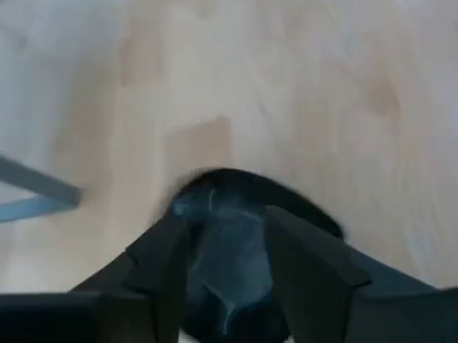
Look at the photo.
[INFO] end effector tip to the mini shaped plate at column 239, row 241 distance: 5cm
